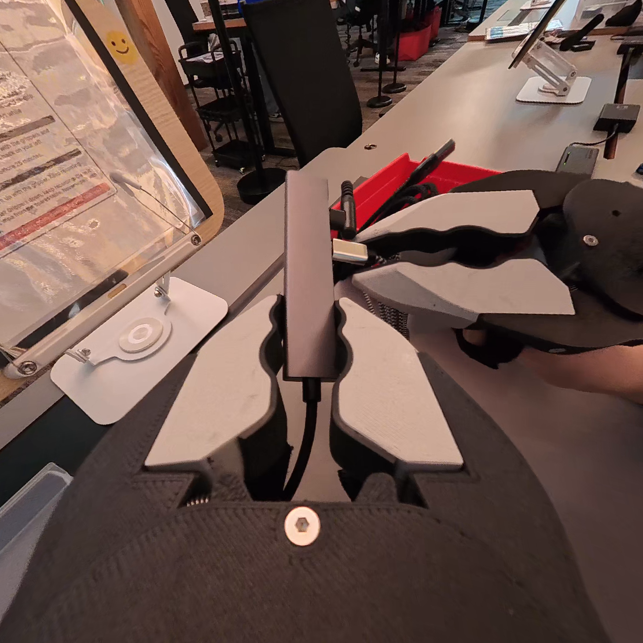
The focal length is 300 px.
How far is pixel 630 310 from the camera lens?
0.412 ft

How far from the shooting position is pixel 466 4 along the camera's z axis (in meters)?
4.748

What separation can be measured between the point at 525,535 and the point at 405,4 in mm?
5074

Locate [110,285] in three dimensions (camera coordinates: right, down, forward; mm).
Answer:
(-209, -36, 282)

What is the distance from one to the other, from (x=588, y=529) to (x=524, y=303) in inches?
10.19

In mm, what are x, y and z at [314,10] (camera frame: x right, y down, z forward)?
(-24, -918, 871)

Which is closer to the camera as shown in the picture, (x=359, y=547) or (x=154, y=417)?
(x=359, y=547)

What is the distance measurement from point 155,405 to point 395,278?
0.104 meters

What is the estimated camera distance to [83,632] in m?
0.038

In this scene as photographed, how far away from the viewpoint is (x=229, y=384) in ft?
0.268

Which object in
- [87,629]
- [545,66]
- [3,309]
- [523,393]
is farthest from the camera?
[545,66]

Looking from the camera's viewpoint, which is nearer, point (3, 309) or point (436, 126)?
point (3, 309)

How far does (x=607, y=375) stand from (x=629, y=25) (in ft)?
6.046

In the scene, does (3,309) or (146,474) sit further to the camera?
(3,309)

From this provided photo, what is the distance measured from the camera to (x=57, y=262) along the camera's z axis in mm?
253

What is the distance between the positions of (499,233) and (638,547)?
11.67 inches

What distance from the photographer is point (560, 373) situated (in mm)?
187

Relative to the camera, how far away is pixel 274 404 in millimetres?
76

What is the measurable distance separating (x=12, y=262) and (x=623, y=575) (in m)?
0.542

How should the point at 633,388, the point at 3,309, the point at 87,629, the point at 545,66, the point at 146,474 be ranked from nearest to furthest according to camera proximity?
the point at 87,629 < the point at 146,474 < the point at 633,388 < the point at 3,309 < the point at 545,66

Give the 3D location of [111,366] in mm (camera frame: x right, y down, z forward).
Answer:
(-292, 62, 397)

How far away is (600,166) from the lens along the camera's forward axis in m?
0.645

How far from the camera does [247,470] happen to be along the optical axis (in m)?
0.069
